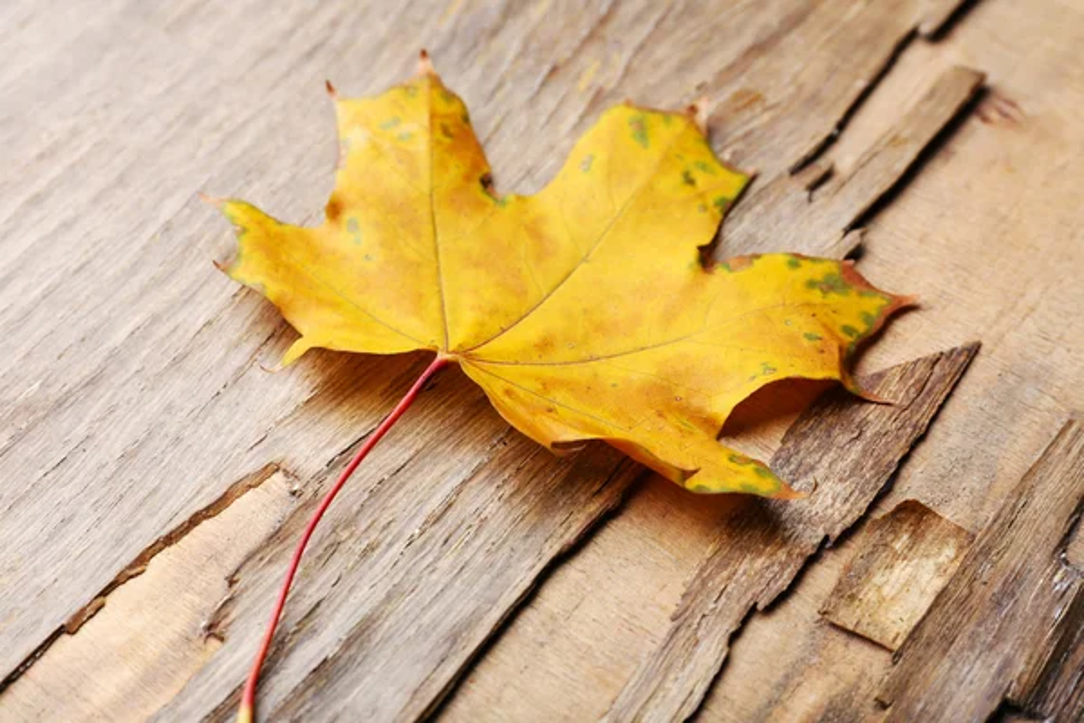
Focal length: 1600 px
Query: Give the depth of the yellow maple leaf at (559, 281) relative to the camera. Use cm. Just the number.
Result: 28.9
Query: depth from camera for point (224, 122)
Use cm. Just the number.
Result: 33.3
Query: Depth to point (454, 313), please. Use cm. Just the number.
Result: 28.2
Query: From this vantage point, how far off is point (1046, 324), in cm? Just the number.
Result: 30.3
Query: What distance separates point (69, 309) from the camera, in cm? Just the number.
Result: 30.1
